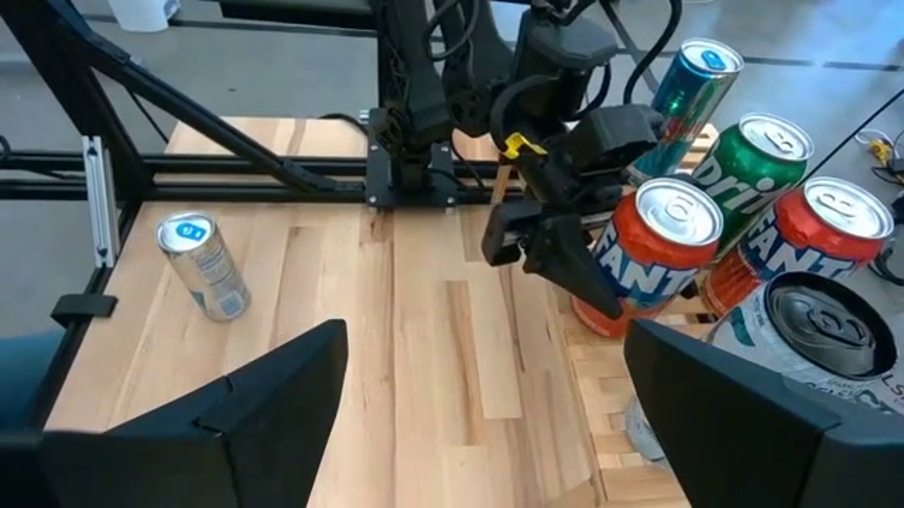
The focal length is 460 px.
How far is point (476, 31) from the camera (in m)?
0.411
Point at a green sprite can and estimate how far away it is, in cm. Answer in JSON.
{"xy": [752, 168], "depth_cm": 33.2}
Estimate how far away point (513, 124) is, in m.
0.389
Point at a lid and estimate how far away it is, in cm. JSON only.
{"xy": [849, 209], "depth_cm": 29.6}
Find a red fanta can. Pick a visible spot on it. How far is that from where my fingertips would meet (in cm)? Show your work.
Where the fingertips would meet: pixel (491, 335), depth ≈ 10.9 cm
Red fanta can: pixel (657, 244), depth ≈ 27.3 cm
Ahead = object depth − fingertip depth = 27.3 − 10.9 = 16.4 cm
Right of the fingertips ≈ 11.5 cm
Down from the fingertips ≈ -2.6 cm
Distance = √(ahead² + right² + down²) = √(16.4² + 11.5² + (-2.6)²) = 20.2 cm
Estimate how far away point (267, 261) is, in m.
0.568
